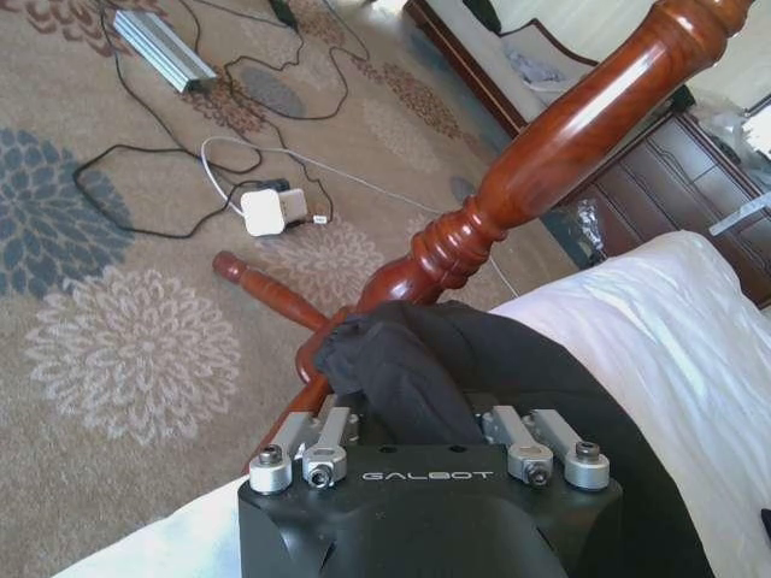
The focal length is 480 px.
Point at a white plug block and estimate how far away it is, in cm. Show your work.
Position in the image: (269, 210)
Opposite edges: (272, 190), (276, 234)
Apparent size = sqrt((276 - 272)^2 + (234 - 190)^2) = 44 px
True size ≈ 10.2 cm
Depth = focal length * true size / apparent size = 480 * 10.2 / 44 = 111.3 cm
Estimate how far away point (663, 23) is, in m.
0.478
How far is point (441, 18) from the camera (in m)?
3.022
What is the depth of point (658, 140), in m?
2.691
